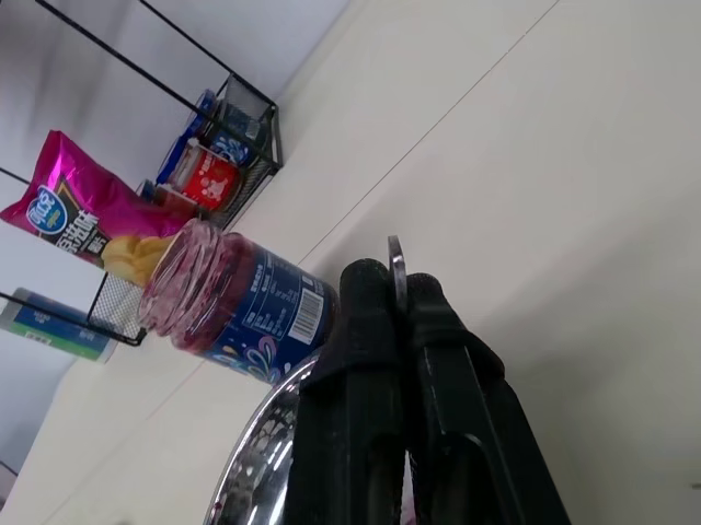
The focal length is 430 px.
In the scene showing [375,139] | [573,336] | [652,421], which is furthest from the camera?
[375,139]

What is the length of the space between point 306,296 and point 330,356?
14.6cm

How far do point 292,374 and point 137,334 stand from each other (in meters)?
0.46

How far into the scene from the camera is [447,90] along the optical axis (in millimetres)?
251

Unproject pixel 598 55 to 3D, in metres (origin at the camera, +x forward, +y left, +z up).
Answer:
(0.170, -0.101, 0.084)

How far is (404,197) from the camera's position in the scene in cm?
23.1

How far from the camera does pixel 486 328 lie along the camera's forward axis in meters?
0.15

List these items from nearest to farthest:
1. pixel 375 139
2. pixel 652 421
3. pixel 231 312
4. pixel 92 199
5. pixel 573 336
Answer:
pixel 652 421
pixel 573 336
pixel 231 312
pixel 375 139
pixel 92 199

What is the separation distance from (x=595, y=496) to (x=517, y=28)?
0.22m

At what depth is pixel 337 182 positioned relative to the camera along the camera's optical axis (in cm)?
31.0

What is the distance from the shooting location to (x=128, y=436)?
0.40m

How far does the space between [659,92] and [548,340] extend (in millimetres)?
92

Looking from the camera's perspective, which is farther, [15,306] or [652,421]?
[15,306]

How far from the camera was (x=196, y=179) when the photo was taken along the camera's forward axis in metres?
0.49

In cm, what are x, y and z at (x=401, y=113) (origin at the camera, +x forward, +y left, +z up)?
(28.3, -3.7, 10.0)

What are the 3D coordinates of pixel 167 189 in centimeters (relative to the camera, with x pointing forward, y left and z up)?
(58.4, 24.3, 10.2)

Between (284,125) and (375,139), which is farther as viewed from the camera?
(284,125)

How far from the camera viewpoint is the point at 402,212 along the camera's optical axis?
225mm

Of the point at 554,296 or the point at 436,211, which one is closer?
the point at 554,296

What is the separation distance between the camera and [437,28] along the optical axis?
30.3 cm

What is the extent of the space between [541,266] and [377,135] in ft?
0.60

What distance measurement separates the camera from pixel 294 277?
0.701 ft

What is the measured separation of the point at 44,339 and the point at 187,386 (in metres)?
0.41
